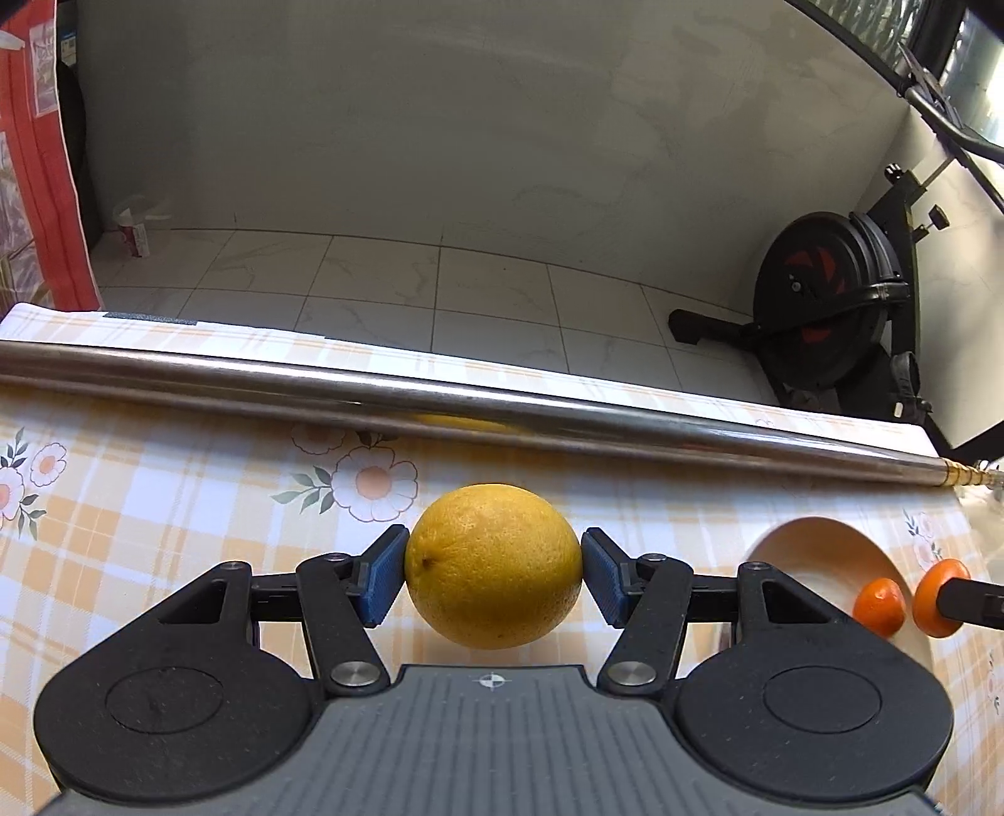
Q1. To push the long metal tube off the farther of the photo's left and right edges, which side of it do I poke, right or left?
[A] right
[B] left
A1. [B] left

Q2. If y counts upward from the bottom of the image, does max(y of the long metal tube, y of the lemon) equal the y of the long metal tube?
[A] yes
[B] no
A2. [A] yes

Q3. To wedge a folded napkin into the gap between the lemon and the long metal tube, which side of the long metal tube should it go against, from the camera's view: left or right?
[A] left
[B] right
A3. [B] right

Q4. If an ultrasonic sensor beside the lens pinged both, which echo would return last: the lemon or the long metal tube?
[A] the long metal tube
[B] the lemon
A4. [A] the long metal tube

